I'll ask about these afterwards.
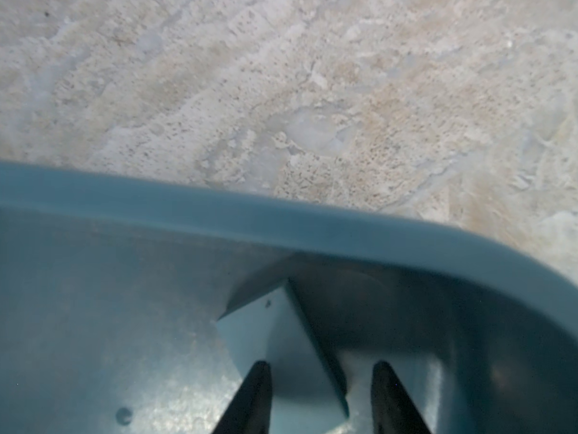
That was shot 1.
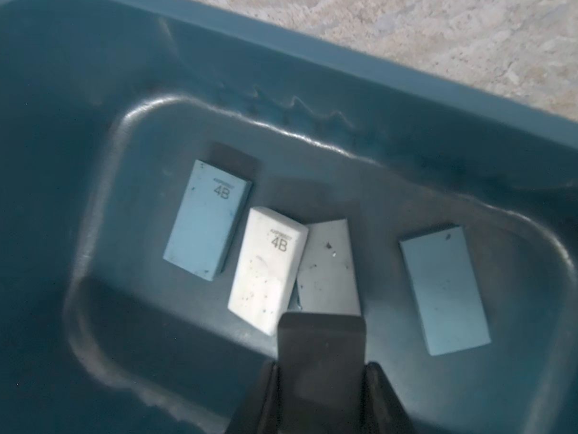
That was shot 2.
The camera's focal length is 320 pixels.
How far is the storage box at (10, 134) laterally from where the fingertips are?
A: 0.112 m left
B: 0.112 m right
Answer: A
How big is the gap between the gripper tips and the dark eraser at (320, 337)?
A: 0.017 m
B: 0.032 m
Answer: A
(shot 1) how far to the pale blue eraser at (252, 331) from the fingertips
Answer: 0.026 m
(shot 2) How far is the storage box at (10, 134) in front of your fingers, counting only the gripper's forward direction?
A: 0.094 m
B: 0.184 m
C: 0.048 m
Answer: C
